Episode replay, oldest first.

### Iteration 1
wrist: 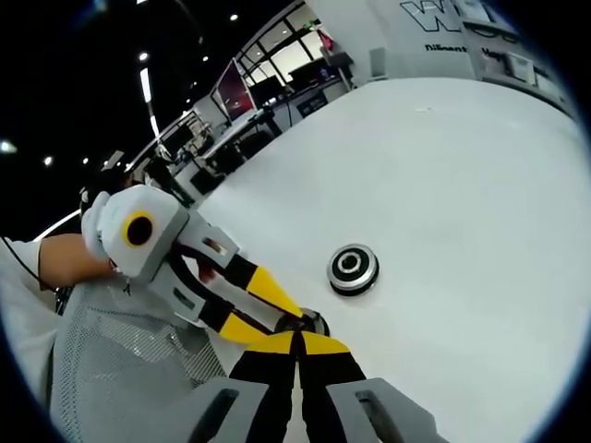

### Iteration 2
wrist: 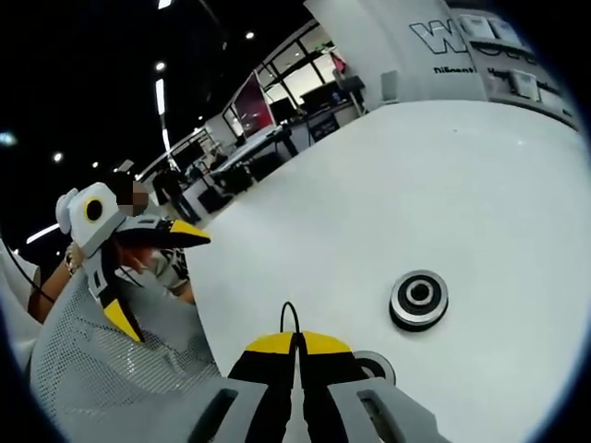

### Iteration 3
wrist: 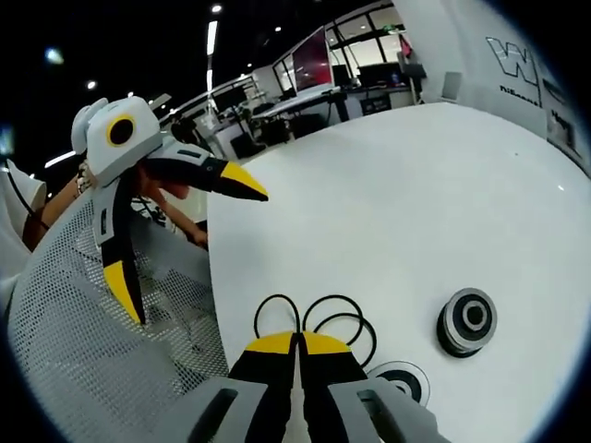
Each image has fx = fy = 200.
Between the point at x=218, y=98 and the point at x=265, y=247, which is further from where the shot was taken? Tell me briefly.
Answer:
The farther one is the point at x=218, y=98.
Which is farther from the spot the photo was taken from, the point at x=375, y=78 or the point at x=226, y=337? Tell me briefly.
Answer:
Probably the point at x=375, y=78.
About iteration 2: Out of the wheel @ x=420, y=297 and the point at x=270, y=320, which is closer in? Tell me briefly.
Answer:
The wheel @ x=420, y=297, by the look of it.
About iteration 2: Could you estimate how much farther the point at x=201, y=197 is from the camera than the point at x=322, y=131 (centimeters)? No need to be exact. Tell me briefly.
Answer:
That's about 152 centimetres.
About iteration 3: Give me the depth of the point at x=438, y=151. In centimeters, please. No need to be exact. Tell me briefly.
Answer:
25 centimetres, roughly.
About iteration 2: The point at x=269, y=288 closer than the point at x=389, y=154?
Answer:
Yes
